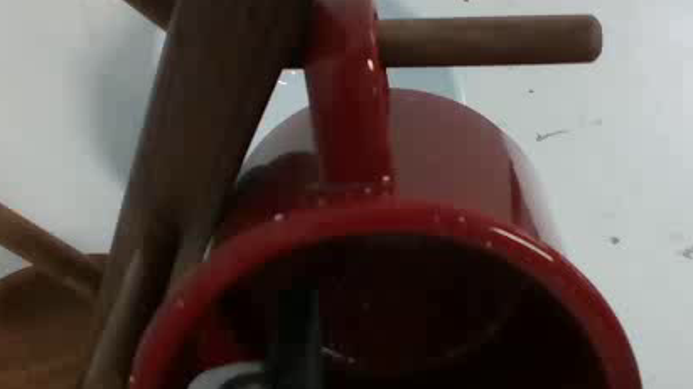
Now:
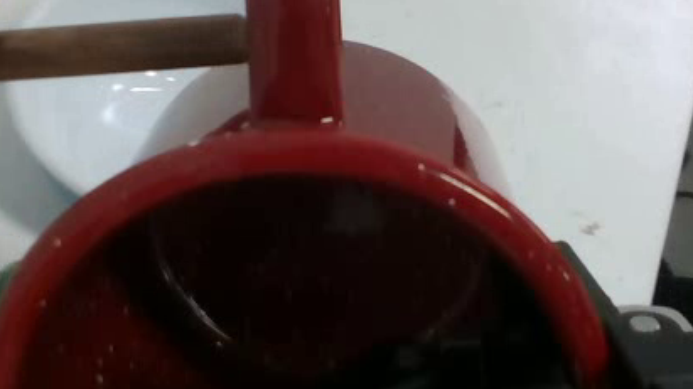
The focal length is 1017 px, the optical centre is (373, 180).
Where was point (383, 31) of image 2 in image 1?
hidden
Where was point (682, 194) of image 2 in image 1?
out of view
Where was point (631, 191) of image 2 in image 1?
out of view
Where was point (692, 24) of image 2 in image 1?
out of view
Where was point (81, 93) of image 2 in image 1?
hidden
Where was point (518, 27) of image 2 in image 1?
[618, 49]
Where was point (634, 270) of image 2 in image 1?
out of view
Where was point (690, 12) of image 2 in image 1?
out of view
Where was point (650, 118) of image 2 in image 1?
out of view
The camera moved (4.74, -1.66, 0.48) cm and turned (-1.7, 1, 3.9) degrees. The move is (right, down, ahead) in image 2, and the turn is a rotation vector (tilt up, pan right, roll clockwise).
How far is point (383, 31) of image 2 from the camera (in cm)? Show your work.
Same point in image 1: hidden, so can't triangulate
Estimated depth ≈ 62.7 cm
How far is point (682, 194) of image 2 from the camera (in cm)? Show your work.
Same point in image 1: out of view, so can't triangulate
Estimated depth ≈ 154.0 cm
